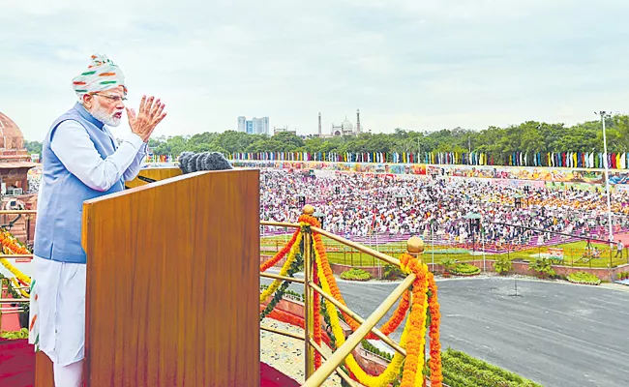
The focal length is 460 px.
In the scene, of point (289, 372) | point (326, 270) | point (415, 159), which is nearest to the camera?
point (326, 270)

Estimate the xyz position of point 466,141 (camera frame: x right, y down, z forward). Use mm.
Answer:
(18753, -6370, 56406)

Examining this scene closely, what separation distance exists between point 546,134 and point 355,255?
3226 centimetres

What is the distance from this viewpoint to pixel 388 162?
49.9 metres

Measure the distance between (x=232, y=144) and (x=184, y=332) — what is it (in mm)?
69404

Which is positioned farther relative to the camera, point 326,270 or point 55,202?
point 326,270

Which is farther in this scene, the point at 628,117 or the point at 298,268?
the point at 628,117

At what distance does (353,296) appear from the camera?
12250 millimetres

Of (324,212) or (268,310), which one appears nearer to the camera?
(268,310)

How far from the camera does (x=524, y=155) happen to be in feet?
134

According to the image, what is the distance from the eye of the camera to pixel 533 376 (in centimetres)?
742

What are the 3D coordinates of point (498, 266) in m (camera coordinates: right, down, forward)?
(5.91, 2.34, 14.69)

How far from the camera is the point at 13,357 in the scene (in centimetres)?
288

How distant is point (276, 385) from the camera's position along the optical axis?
105 inches

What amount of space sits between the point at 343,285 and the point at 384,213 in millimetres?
9669

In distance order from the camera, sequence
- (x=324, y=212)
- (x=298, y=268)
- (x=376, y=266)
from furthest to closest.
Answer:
(x=324, y=212)
(x=376, y=266)
(x=298, y=268)

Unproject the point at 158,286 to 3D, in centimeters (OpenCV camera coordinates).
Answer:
(-52, 31, 153)

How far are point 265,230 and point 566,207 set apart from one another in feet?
51.8

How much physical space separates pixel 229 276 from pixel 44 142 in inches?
33.1

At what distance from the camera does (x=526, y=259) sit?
15.4 meters

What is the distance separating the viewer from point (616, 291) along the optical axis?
42.4ft

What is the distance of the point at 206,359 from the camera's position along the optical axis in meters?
1.75

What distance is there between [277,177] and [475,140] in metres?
24.5
